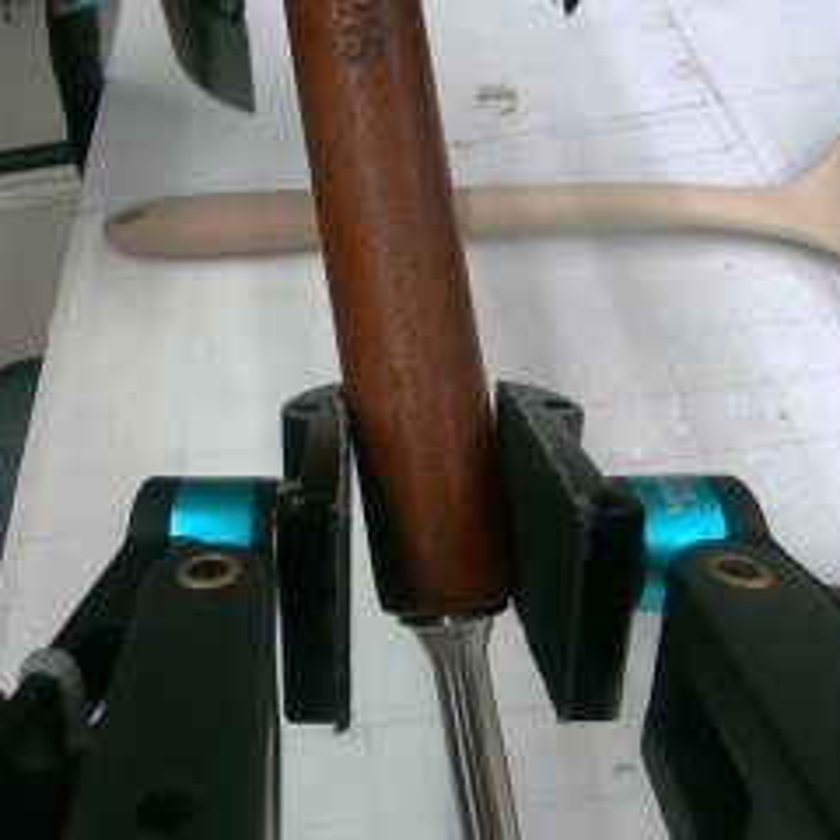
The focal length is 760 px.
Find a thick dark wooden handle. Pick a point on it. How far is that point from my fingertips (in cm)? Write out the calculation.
Where the fingertips would meet: at (407, 463), depth ≈ 11.2 cm
Thick dark wooden handle: at (365, 75), depth ≈ 9.7 cm
Ahead = object depth - fingertip depth = 9.7 - 11.2 = -1.5 cm
Right of the fingertips ≈ -0.7 cm
Down from the fingertips ≈ -5.0 cm
Distance = √(ahead² + right² + down²) = √((-1.5)² + (-0.7)² + (-5.0)²) = 5.3 cm
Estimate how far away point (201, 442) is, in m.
0.23
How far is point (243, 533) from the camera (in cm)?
8.1
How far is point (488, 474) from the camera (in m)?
0.10
